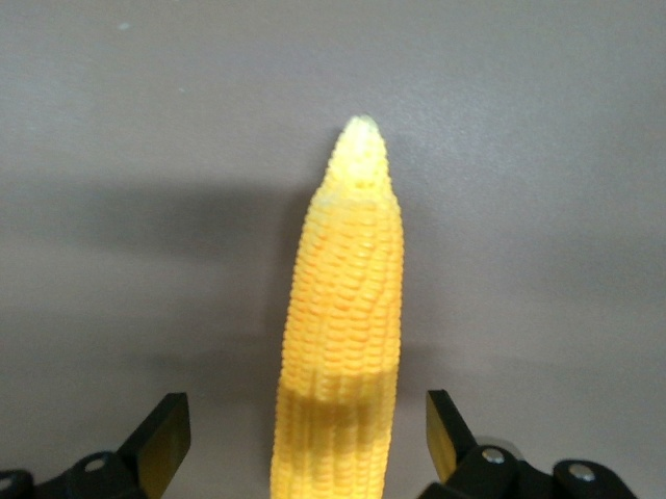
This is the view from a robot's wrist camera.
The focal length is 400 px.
Check the distance from my fingertips to the corn located at <340, 347>.
[A] 4.0 cm
[B] 2.6 cm
=> [A] 4.0 cm
